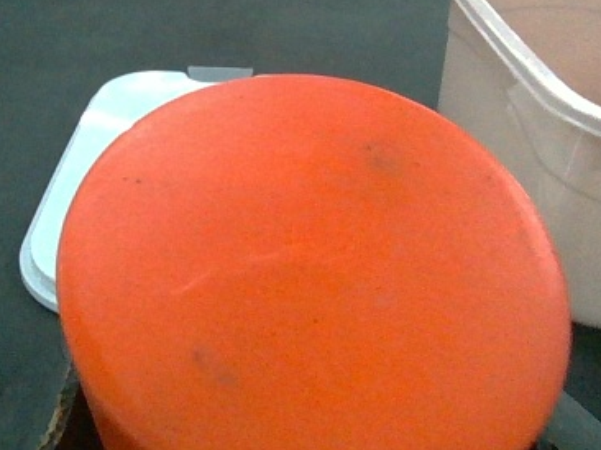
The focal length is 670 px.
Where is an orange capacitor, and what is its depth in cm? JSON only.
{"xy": [312, 307], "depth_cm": 6.0}
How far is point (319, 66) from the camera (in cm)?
74.9
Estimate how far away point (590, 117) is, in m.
0.30
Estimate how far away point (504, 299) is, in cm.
6.2
